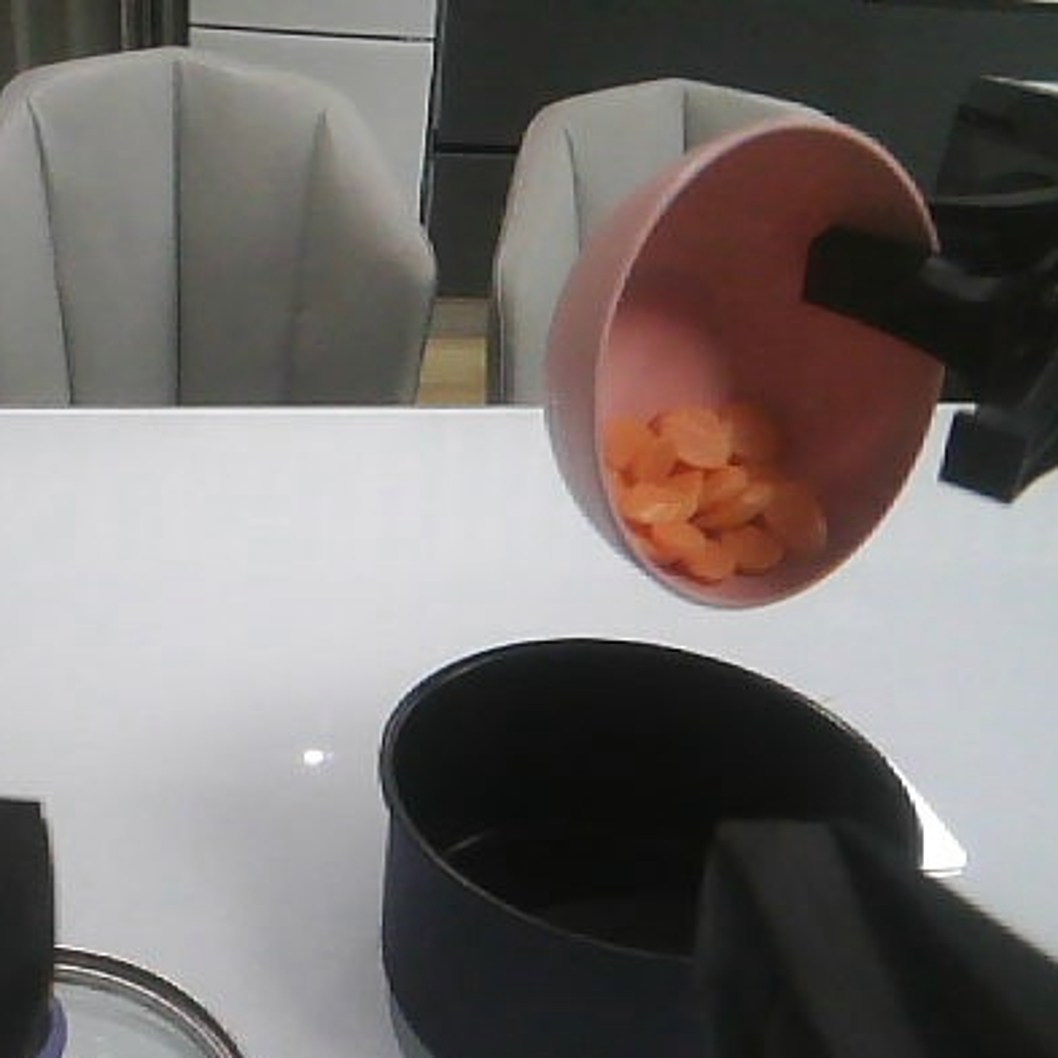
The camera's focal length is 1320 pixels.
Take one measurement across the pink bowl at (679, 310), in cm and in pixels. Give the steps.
Real size: about 12.7 cm
Edges: (733, 133), (753, 604)
Size in the image = sqrt((753 - 733)^2 + (604 - 133)^2) = 471 px
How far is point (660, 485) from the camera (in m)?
0.385
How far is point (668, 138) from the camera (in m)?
1.398
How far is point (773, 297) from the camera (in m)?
0.399
